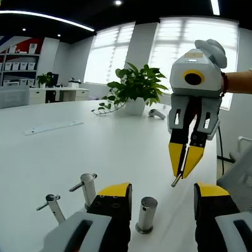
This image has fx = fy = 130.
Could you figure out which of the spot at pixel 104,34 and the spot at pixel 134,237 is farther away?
The spot at pixel 104,34
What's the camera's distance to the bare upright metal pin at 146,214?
0.134 meters
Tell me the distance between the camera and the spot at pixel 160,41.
2.393 meters
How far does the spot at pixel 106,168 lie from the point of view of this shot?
0.305 meters
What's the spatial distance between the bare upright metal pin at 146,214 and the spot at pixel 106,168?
0.184 meters
